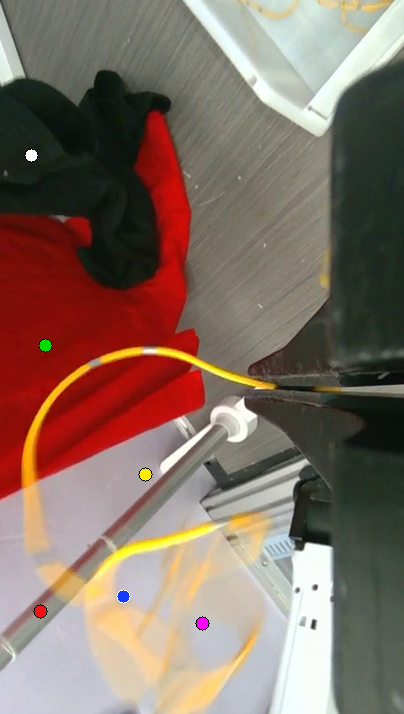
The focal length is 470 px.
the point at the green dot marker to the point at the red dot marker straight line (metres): 0.235
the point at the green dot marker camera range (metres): 0.452
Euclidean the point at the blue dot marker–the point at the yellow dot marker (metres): 0.176
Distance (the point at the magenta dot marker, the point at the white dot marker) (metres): 0.631
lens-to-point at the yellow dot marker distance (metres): 0.715
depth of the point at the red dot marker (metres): 0.366
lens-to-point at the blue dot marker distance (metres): 0.606
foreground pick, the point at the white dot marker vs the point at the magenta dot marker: point at the white dot marker
